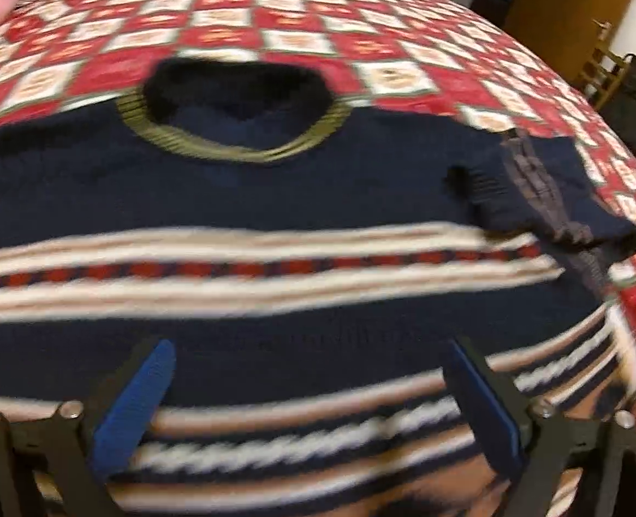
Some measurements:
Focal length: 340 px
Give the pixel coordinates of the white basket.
white basket not found

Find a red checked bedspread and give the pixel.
(295, 30)

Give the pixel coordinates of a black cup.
no black cup visible

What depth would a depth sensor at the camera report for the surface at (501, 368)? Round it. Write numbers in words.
six inches

